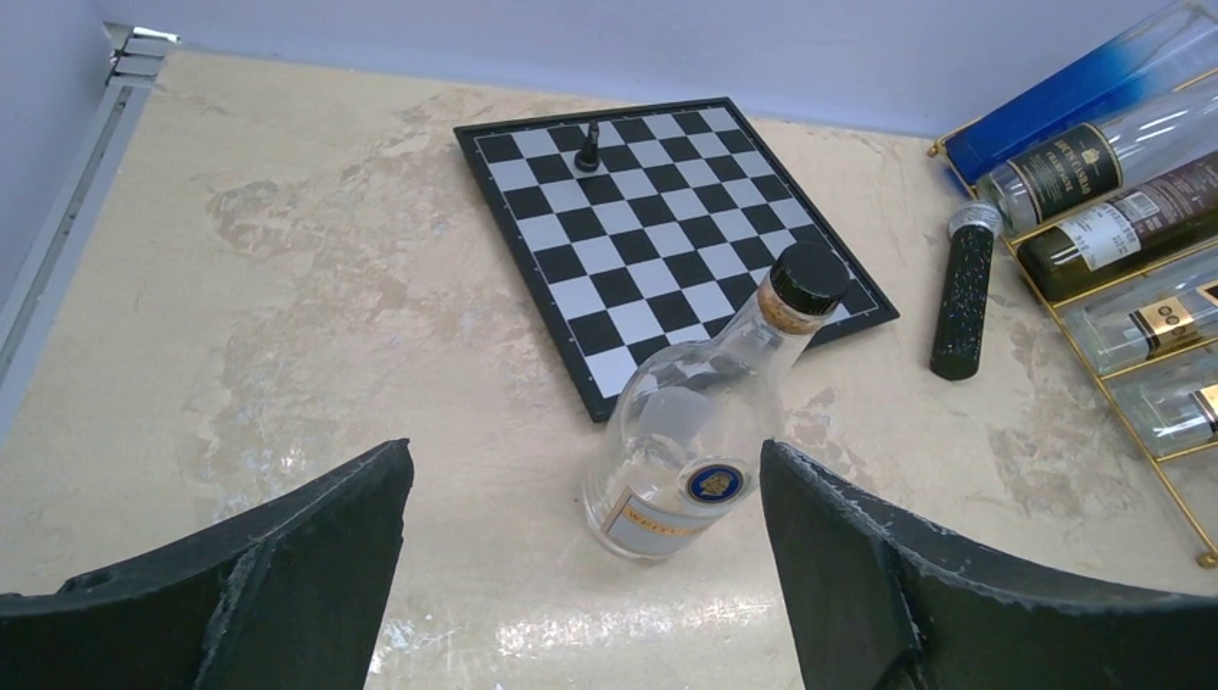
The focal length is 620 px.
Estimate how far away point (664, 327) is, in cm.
49.8
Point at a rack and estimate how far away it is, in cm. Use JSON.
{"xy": [1161, 460], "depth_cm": 56.5}
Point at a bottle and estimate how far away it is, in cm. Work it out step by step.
Pixel: (695, 417)
Opposite edges: (642, 364), (781, 428)
Span in pixels = sqrt((781 - 642)^2 + (428 - 364)^2) = 153 px
Physical span: about 7.5 cm
Distance from the camera = focal length * physical span / span in pixels = 620 * 7.5 / 153 = 30.4 cm
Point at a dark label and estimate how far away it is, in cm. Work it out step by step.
Pixel: (1067, 168)
Opposite edges: (1052, 139), (1082, 201)
Span in pixels = sqrt((1082 - 1052)^2 + (201 - 139)^2) = 69 px
Physical span: about 7.1 cm
Distance from the camera = focal length * physical span / span in pixels = 620 * 7.1 / 69 = 63.8 cm
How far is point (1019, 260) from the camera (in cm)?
64.7
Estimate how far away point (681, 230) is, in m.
0.562
